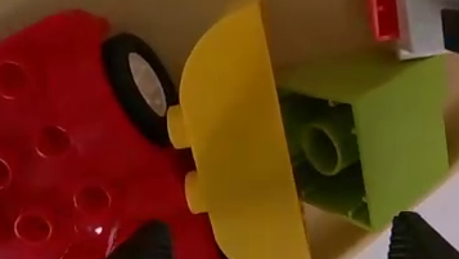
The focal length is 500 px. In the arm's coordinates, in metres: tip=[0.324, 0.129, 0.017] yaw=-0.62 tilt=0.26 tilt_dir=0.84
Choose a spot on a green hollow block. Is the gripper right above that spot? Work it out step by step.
Green hollow block: pixel (405, 135)
Spot straight below the gripper: (281, 209)
Offset right in the image ≈ 0.028 m
Offset up in the image ≈ 0.014 m
Image right, in the arm's axes = (cos(yaw), sin(yaw)) = (cos(-0.62), sin(-0.62)) = (0.814, -0.581)
Image up, in the arm's axes = (-sin(yaw), cos(yaw)) = (0.581, 0.814)
Move = offset right * image right + offset up * image up = 0.028 * (0.814, -0.581) + 0.014 * (0.581, 0.814) = (0.031, -0.005) m
New position = tip + move = (0.324, 0.129) + (0.031, -0.005) = (0.355, 0.124) m
Length of the move = sqrt(0.031^2 + (-0.005)^2) = 0.031 m
Lined up (within 0.02 m)? 0.031 >= 0.02, so no
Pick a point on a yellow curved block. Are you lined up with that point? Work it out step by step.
Yellow curved block: pixel (246, 160)
Spot straight below the gripper: (281, 209)
Offset right in the image ≈ -0.007 m
Offset up in the image ≈ 0.012 m
Image right, in the arm's axes = (cos(yaw), sin(yaw)) = (cos(-0.62), sin(-0.62)) = (0.814, -0.581)
Image up, in the arm's axes = (-sin(yaw), cos(yaw)) = (0.581, 0.814)
Move = offset right * image right + offset up * image up = -0.007 * (0.814, -0.581) + 0.012 * (0.581, 0.814) = (0.001, 0.014) m
New position = tip + move = (0.324, 0.129) + (0.001, 0.014) = (0.325, 0.143) m
Length of the move = sqrt(0.001^2 + 0.014^2) = 0.014 m
Lined up (within 0.02 m)? 0.014 < 0.02, so yes
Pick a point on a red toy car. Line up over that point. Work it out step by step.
Red toy car: pixel (53, 148)
Spot straight below the gripper: (281, 209)
Offset right in the image ≈ -0.050 m
Offset up in the image ≈ 0.013 m
Image right, in the arm's axes = (cos(yaw), sin(yaw)) = (cos(-0.62), sin(-0.62)) = (0.814, -0.581)
Image up, in the arm's axes = (-sin(yaw), cos(yaw)) = (0.581, 0.814)
Move = offset right * image right + offset up * image up = -0.050 * (0.814, -0.581) + 0.013 * (0.581, 0.814) = (-0.033, 0.040) m
New position = tip + move = (0.324, 0.129) + (-0.033, 0.040) = (0.291, 0.169) m
Length of the move = sqrt((-0.033)^2 + 0.040^2) = 0.052 m
Lined up before the move (within 0.02 m)? 0.052 >= 0.02, so no
